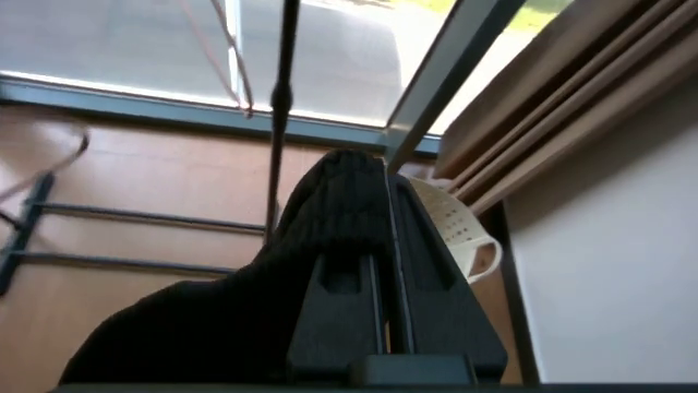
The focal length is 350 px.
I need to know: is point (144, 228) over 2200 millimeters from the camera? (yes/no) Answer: No.
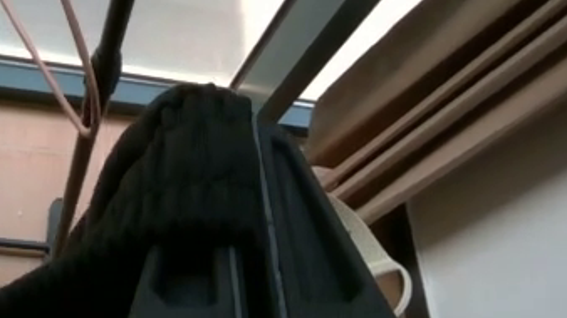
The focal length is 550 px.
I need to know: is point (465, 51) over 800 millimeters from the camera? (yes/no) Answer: Yes.
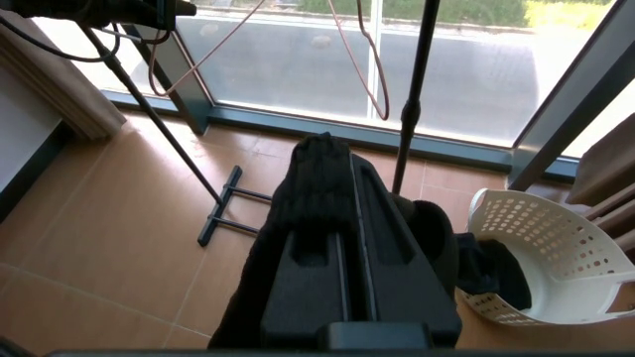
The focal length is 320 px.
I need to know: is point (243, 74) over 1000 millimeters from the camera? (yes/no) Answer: Yes.
